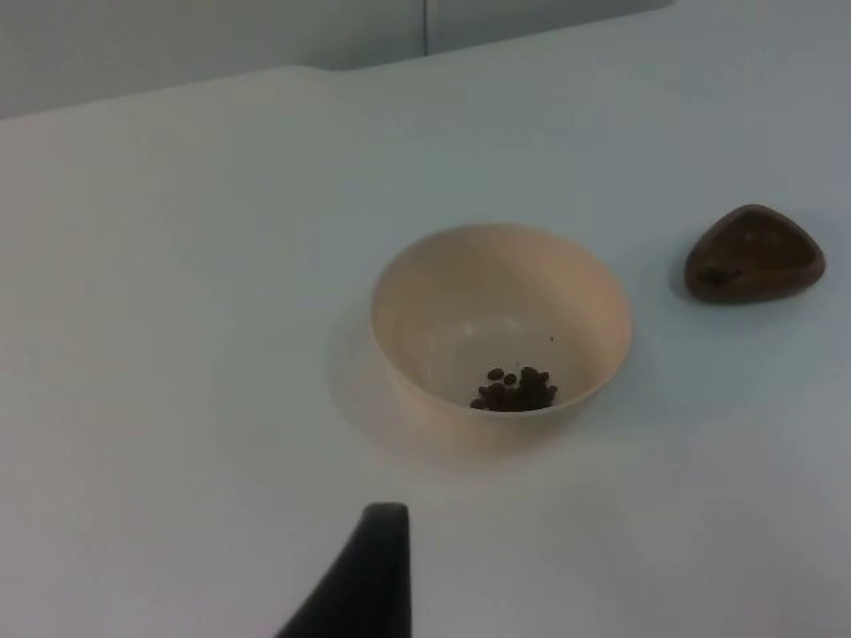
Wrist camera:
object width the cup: 92 mm
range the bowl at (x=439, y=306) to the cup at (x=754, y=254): 226 mm
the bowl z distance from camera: 507 mm
